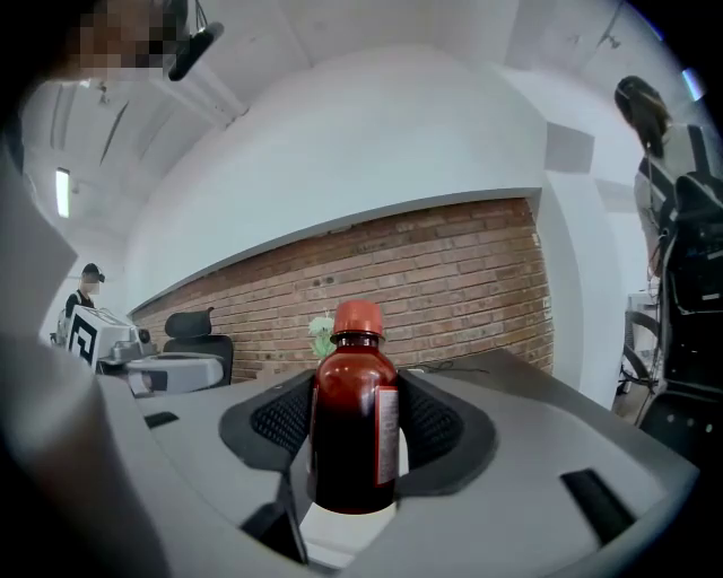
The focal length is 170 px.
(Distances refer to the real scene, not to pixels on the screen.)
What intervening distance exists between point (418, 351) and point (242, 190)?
1.296 meters

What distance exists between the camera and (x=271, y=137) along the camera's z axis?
0.800 meters

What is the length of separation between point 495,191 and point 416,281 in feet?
1.741

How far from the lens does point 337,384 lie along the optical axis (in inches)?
3.01

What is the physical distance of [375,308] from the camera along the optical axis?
0.331ft

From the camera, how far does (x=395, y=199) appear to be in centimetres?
62.5

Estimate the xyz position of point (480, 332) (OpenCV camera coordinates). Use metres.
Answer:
(0.541, 0.204, 0.659)

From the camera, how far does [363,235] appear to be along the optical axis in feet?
2.601

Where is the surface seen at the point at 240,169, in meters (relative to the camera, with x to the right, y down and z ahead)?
(-0.774, -0.759, 0.841)

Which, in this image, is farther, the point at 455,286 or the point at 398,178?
the point at 455,286

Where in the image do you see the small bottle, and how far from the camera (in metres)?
(351, 429), 0.070 metres

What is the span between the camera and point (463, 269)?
27.08 inches

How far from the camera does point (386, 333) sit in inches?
29.55

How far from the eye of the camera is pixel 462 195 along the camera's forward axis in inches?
23.48

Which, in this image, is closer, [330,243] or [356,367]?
[356,367]

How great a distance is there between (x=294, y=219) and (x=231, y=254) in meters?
0.442

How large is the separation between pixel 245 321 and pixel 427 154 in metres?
1.316
